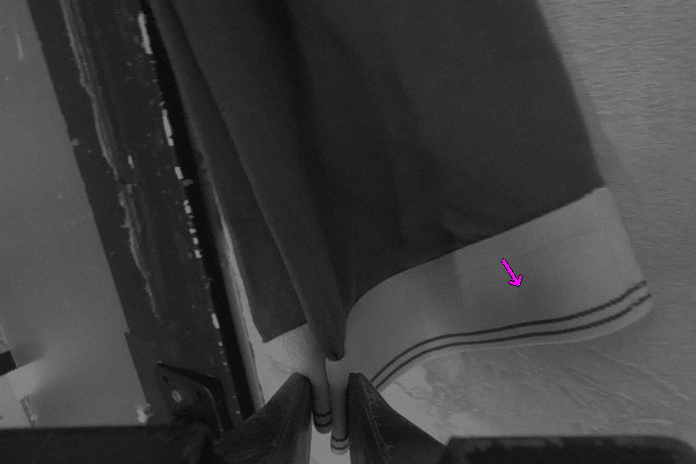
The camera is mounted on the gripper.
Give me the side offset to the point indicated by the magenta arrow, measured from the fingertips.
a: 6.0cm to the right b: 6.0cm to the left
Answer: a: 6.0cm to the right
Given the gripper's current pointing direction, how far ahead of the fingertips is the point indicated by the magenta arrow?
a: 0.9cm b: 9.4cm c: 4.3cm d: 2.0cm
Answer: d: 2.0cm
